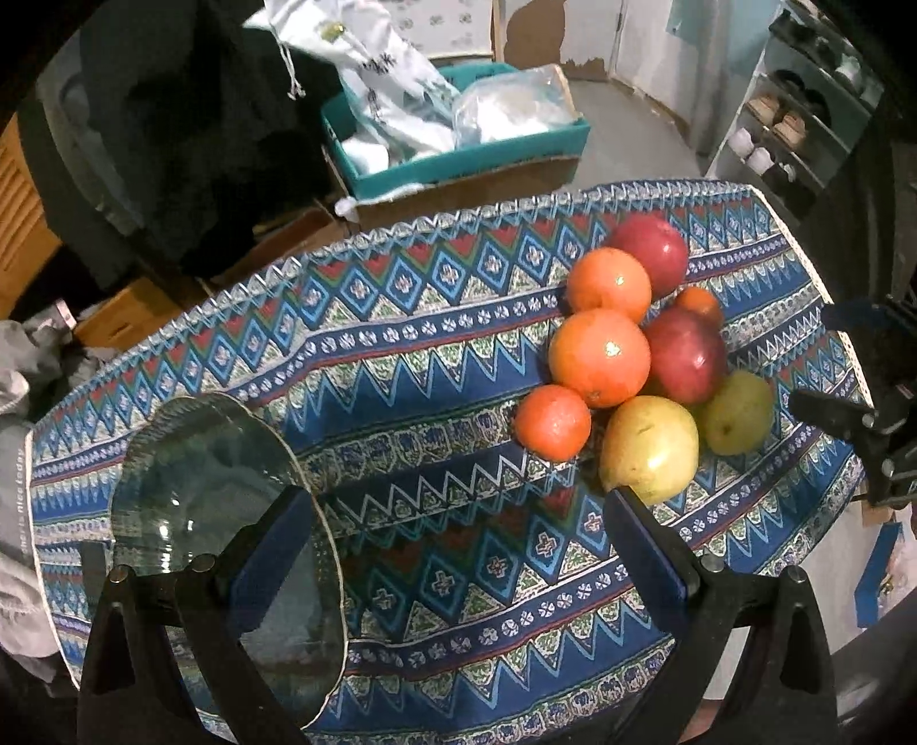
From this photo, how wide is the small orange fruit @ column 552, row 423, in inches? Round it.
2

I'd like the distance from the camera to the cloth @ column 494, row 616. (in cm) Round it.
17

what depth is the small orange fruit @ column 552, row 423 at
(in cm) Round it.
19

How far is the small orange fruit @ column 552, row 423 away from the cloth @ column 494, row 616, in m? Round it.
0.12

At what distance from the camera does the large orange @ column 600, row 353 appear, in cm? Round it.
19

